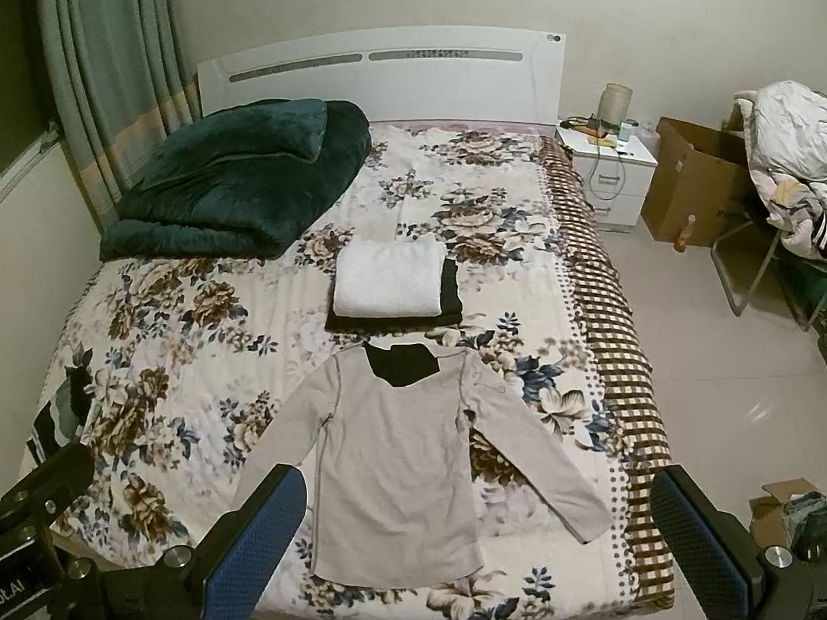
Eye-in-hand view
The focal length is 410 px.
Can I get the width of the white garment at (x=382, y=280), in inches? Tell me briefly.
For the white garment at (x=382, y=280), the width is 8.8 inches.
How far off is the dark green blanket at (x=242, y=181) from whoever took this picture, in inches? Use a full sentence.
The z-distance from the camera to the dark green blanket at (x=242, y=181) is 38.2 inches.
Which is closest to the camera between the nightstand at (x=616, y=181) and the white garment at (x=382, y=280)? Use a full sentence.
Of the two, the nightstand at (x=616, y=181) and the white garment at (x=382, y=280), the one nearest the camera is the white garment.
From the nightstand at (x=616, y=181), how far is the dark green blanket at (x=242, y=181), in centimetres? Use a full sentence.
The 3D distance between the nightstand at (x=616, y=181) and the dark green blanket at (x=242, y=181) comes to 147.6 centimetres.
